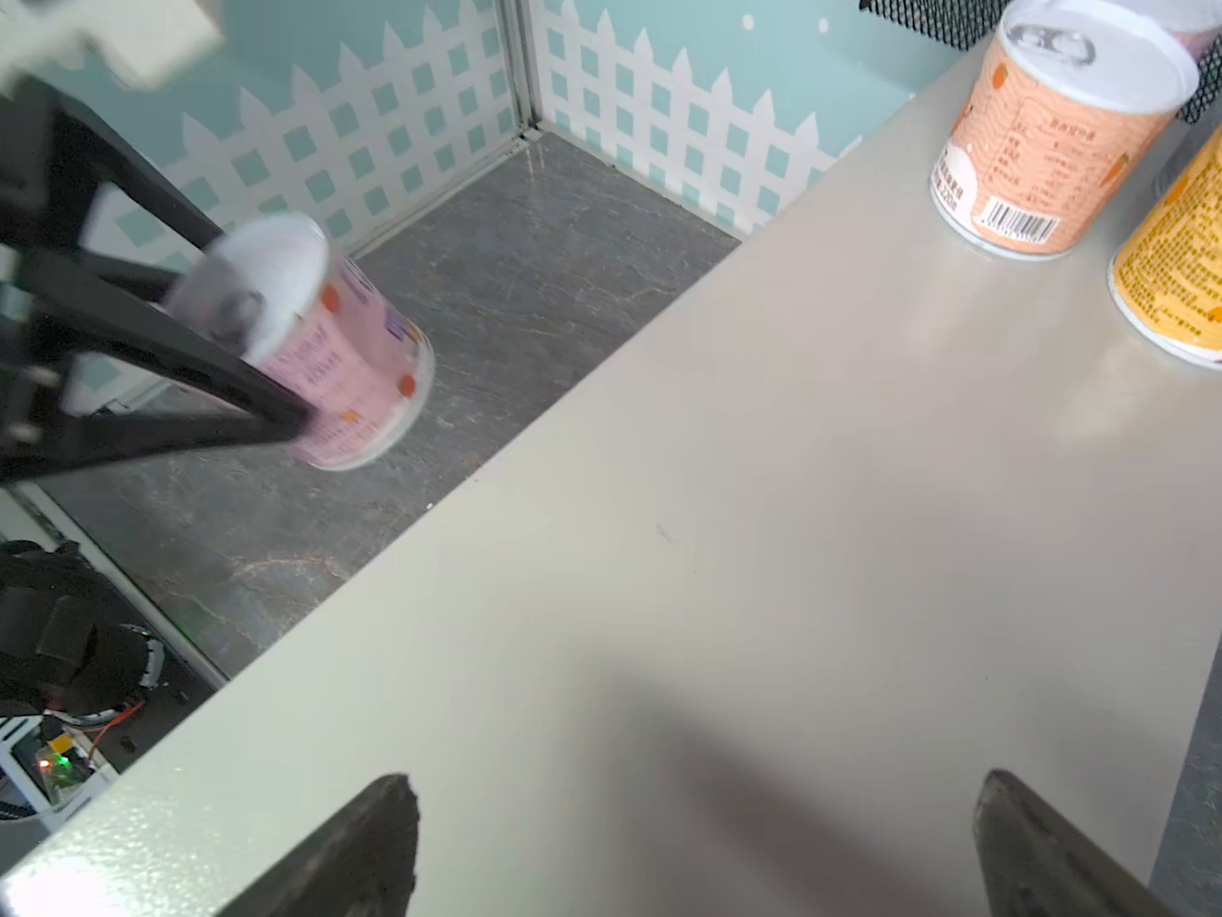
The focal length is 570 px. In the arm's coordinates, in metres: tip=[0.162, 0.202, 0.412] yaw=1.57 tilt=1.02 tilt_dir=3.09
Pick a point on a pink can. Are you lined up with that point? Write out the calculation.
Pink can: at (276, 295)
Going straight down, the gripper lands at: (672, 830)
Error right in the image: about -0.145 m
Error up in the image: about 0.156 m
Image right, in the arm's axes = (cos(yaw), sin(yaw)) = (cos(1.57), sin(1.57)) = (0.001, 1.000)
Image up, in the arm's axes = (-sin(yaw), cos(yaw)) = (-1.000, 0.001)
Move = error right * image right + error up * image up = -0.145 * (0.001, 1.000) + 0.156 * (-1.000, 0.001) = (-0.156, -0.145) m
Target = tip + move = (0.162, 0.202) + (-0.156, -0.145) = (0.006, 0.057) m
Distance to move = sqrt((-0.156)^2 + (-0.145)^2) = 0.213 m
Lined up (within 0.02 m)? 0.213 >= 0.02, so no
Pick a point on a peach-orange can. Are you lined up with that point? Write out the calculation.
Peach-orange can: at (1087, 79)
Going straight down, the gripper lands at: (672, 830)
Error right in the image: about 0.145 m
Error up in the image: about 0.221 m
Image right, in the arm's axes = (cos(yaw), sin(yaw)) = (cos(1.57), sin(1.57)) = (0.001, 1.000)
Image up, in the arm's axes = (-sin(yaw), cos(yaw)) = (-1.000, 0.001)
Move = error right * image right + error up * image up = 0.145 * (0.001, 1.000) + 0.221 * (-1.000, 0.001) = (-0.221, 0.145) m
Target = tip + move = (0.162, 0.202) + (-0.221, 0.145) = (-0.059, 0.347) m
Distance to move = sqrt((-0.221)^2 + 0.145^2) = 0.264 m
Lined up (within 0.02 m)? 0.264 >= 0.02, so no
